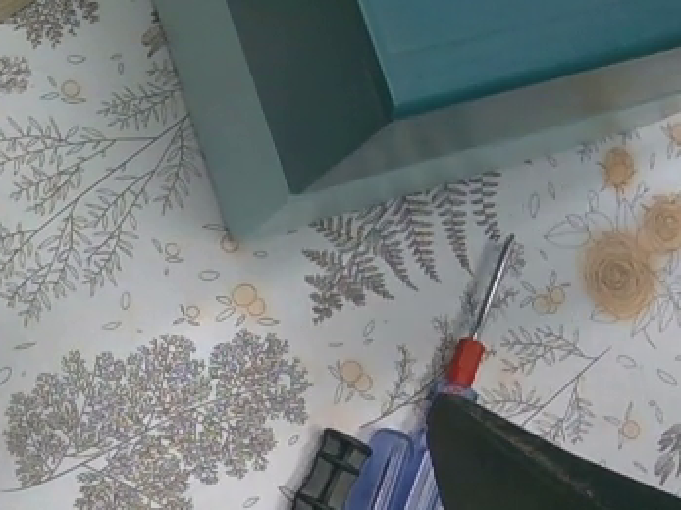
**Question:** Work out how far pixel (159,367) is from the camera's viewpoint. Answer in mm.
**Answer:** 319 mm

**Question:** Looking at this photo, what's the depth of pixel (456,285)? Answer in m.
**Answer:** 0.38 m

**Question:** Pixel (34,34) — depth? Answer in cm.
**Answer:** 33 cm

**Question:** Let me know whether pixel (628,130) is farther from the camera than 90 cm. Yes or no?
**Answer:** No

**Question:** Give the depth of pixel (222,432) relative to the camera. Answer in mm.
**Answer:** 324 mm

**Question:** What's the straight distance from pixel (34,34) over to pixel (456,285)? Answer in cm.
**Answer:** 22 cm

